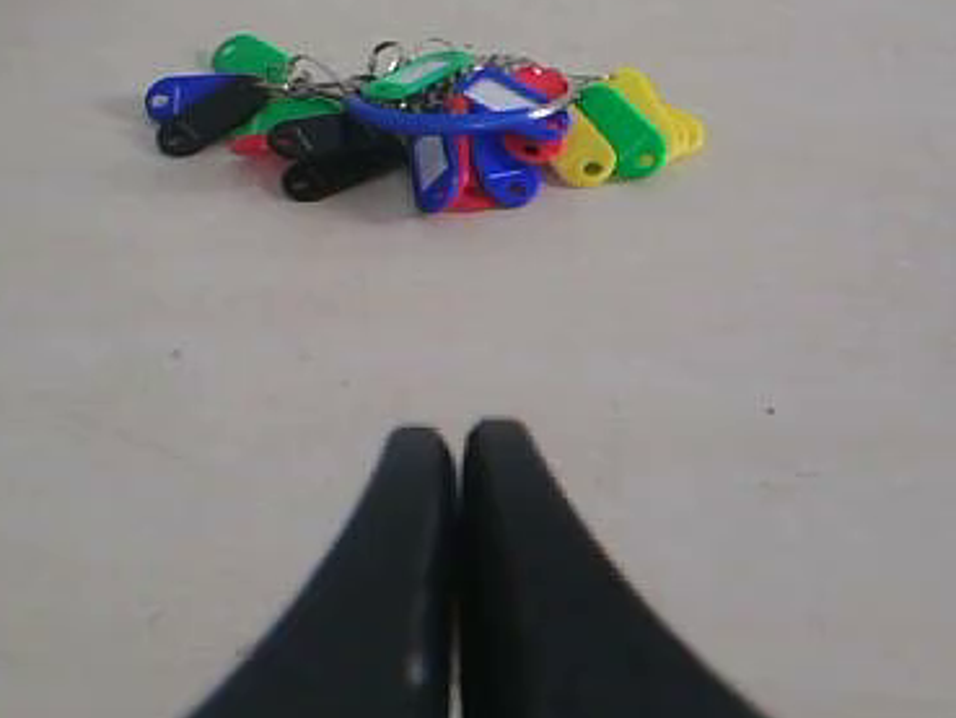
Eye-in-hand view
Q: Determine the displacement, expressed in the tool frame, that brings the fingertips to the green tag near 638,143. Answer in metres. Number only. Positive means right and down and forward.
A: +0.068, +0.077, +0.330
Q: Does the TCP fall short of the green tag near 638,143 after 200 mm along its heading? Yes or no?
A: yes
